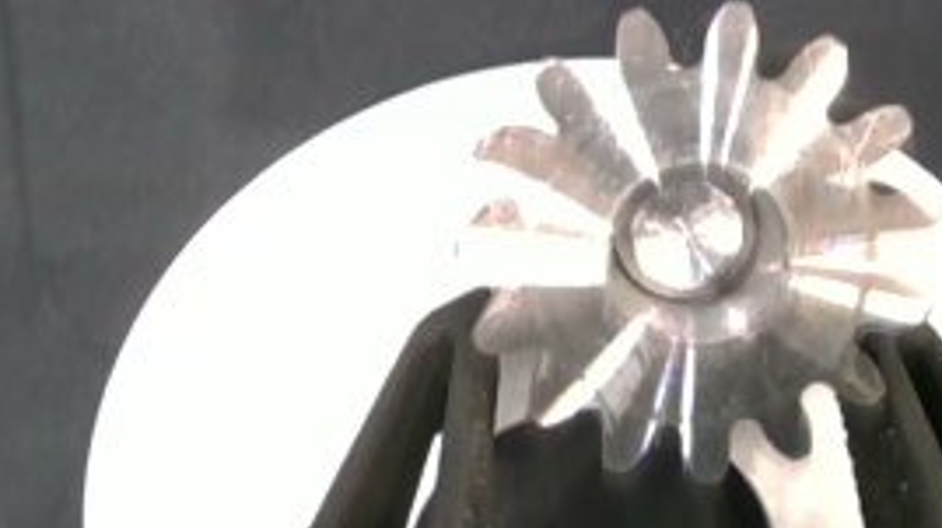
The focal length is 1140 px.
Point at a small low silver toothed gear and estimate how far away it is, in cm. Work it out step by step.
Position in the image: (677, 260)
Endpoints: (487, 282), (906, 199)
Size in pixels = sqrt((906 - 487)^2 + (282 - 199)^2) = 427 px
Real size: about 3.9 cm
Distance = focal length * real size / size in pixels = 1140 * 3.9 / 427 = 10.4 cm
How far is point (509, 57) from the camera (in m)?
0.143
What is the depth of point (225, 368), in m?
0.147
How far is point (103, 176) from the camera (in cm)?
14.7
